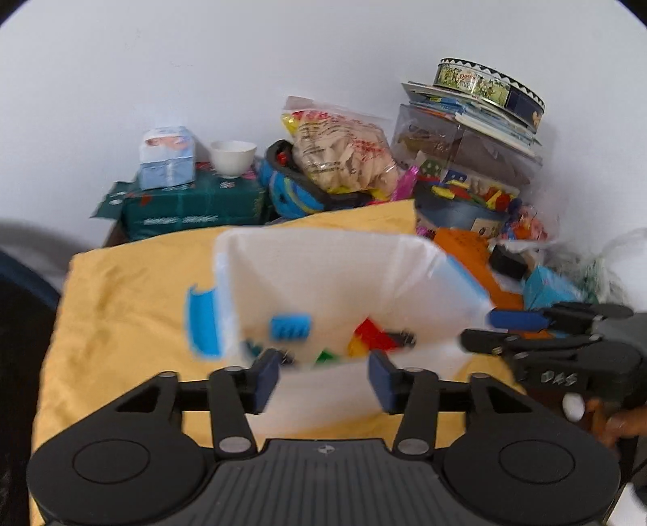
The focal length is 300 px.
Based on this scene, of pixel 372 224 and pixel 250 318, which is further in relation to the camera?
pixel 372 224

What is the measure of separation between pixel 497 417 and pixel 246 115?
693mm

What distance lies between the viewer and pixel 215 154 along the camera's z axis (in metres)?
0.49

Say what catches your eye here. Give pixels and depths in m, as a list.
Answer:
- green box (190, 206): 0.482 m
- blue brick (291, 327): 0.366 m
- yellow cloth (121, 291): 0.336 m
- white plastic container (324, 259): 0.346 m

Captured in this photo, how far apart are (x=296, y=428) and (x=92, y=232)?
0.71 m

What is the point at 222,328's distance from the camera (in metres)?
0.20

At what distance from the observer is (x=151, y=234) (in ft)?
1.57

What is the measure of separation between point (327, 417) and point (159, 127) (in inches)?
25.33

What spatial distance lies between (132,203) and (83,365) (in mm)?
306

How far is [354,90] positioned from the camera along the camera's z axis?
61.1 cm

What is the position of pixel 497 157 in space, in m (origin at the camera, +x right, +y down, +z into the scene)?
(0.393, -0.293, 0.553)

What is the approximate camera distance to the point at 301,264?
340 millimetres

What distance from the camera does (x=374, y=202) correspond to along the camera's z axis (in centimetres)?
62.1

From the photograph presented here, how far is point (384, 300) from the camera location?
423mm

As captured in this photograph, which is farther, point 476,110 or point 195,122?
point 195,122

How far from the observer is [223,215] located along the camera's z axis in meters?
0.51

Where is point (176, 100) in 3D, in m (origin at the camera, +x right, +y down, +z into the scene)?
(-0.312, -0.397, 0.498)

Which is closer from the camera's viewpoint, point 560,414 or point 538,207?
point 560,414
